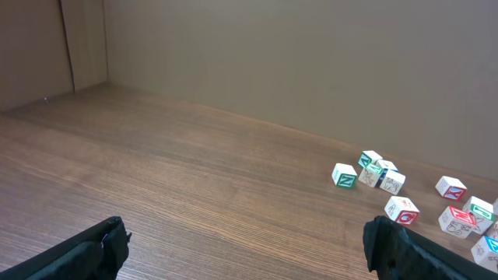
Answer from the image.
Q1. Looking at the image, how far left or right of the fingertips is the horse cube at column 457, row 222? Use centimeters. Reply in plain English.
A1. About 31cm to the right.

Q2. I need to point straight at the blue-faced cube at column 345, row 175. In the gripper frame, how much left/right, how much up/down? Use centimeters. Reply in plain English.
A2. You'd move 16cm to the right and 17cm down.

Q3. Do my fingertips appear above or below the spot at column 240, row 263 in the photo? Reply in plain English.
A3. The fingertips appear above the spot at column 240, row 263 in the photo.

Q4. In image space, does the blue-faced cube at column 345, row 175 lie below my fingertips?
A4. No.

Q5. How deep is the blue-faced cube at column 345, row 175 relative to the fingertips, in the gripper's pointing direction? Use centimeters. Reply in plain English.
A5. About 29cm along the axis.

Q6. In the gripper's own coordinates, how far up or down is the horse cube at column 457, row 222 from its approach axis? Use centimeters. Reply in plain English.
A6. Go 20cm down.

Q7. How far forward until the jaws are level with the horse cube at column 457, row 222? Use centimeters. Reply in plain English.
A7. Roughly 21cm.

